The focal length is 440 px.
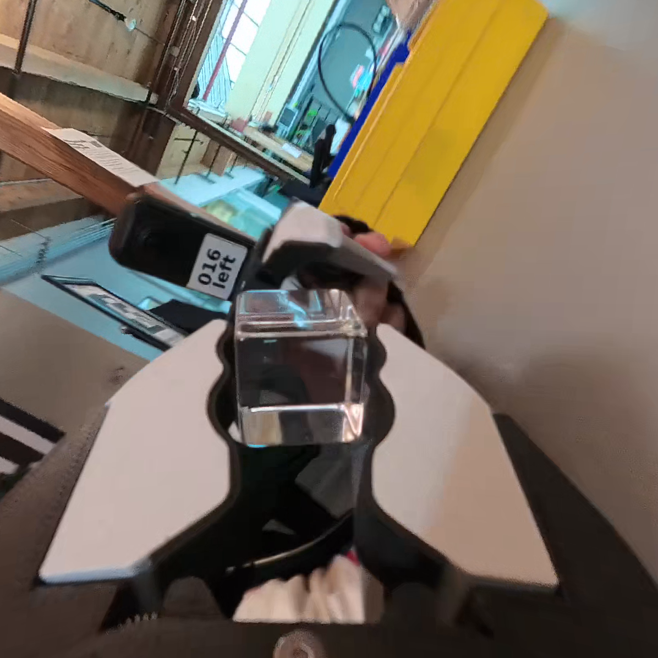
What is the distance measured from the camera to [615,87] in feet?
0.930

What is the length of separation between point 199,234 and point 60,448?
0.704 ft

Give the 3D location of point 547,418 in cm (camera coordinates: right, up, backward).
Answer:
(8.9, -3.8, -18.6)

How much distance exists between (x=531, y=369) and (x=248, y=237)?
0.607ft

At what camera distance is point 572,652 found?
5.5 cm

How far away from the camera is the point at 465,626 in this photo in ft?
0.213

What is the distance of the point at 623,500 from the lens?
140mm

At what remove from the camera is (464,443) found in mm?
87

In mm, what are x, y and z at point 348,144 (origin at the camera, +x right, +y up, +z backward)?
(34, 360, -909)

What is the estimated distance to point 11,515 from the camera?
0.065 metres

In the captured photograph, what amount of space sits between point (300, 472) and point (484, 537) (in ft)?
1.481

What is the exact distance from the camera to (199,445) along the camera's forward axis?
8.1cm

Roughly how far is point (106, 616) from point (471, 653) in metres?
0.046

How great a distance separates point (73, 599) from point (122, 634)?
0.48 inches

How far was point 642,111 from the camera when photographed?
245mm

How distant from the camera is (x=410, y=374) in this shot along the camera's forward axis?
0.349ft

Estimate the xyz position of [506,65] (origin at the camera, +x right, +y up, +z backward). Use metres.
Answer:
(0.176, 0.263, -0.476)
